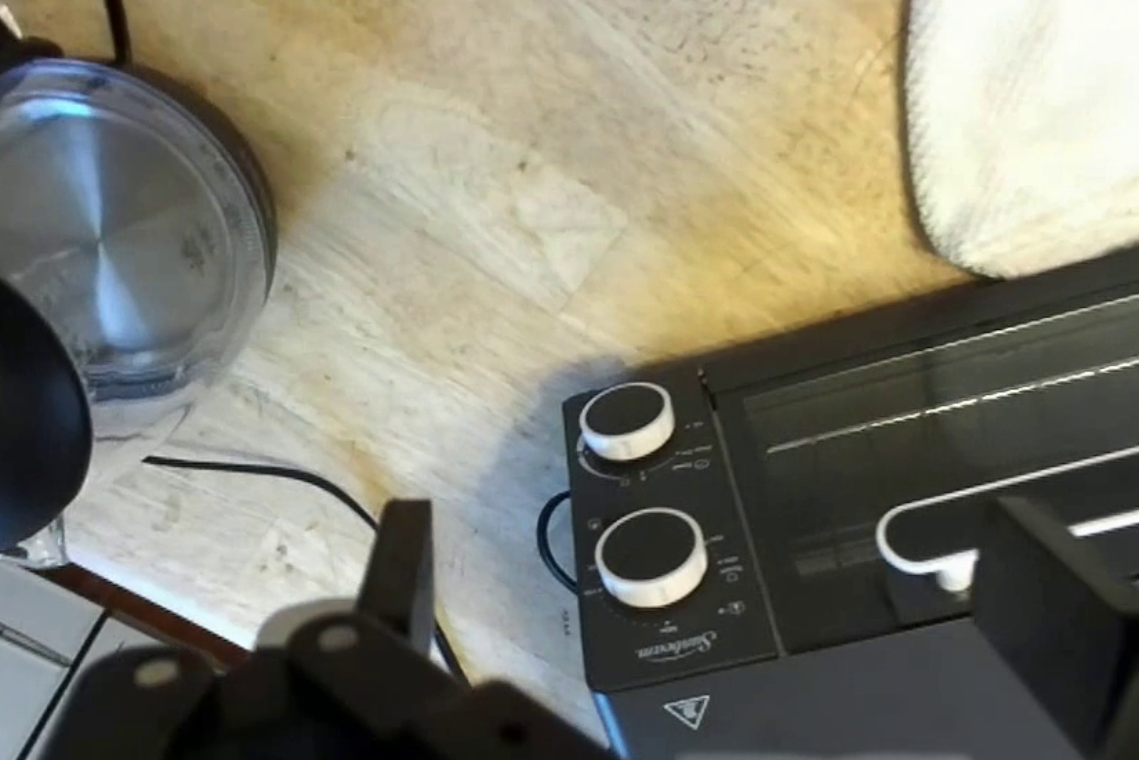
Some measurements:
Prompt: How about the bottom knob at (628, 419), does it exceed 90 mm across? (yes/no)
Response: no

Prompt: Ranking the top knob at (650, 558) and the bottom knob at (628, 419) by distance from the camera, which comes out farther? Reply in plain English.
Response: I think the bottom knob.

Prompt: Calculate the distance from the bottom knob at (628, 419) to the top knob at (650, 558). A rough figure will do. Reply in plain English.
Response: Straight line: 87 mm.

